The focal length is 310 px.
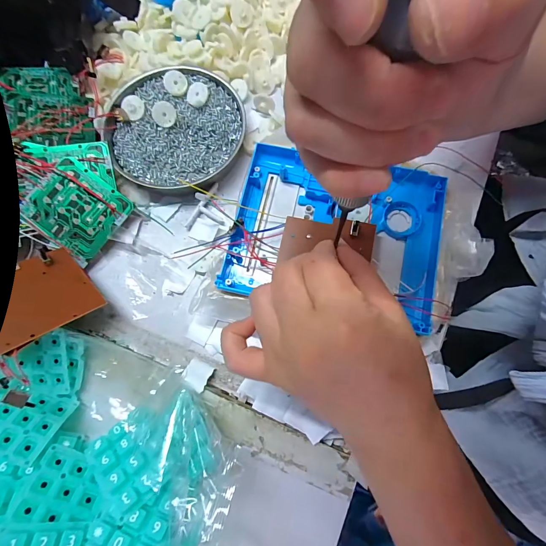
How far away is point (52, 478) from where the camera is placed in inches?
8.22

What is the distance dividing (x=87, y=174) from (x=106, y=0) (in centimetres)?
20.5

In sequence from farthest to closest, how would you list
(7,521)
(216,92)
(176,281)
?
(216,92) > (176,281) > (7,521)

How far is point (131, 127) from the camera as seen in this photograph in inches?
12.49

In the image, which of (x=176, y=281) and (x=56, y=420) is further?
(x=176, y=281)

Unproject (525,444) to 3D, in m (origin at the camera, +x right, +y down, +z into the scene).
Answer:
(0.224, 0.152, 0.278)

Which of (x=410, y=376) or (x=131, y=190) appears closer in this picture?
(x=410, y=376)

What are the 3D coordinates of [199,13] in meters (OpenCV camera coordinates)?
(-0.076, -0.267, 0.322)

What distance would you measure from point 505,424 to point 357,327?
0.258 meters

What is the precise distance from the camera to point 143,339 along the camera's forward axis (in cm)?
27.5

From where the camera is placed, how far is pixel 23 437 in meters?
0.212

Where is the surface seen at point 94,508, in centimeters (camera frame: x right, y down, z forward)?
(-12.0, 15.9, 21.1)

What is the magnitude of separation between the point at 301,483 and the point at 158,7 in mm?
472

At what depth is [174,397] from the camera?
9.97 inches

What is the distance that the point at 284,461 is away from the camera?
0.237m

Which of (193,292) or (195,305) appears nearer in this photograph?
(195,305)

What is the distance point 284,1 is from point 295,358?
0.376 m

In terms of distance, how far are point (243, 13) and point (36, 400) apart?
40.3cm

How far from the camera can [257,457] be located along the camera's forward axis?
0.781 ft

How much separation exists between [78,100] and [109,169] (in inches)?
3.52

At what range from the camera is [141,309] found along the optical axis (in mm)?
282

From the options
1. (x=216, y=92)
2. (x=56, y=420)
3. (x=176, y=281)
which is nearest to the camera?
(x=56, y=420)

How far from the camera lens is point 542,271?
306mm
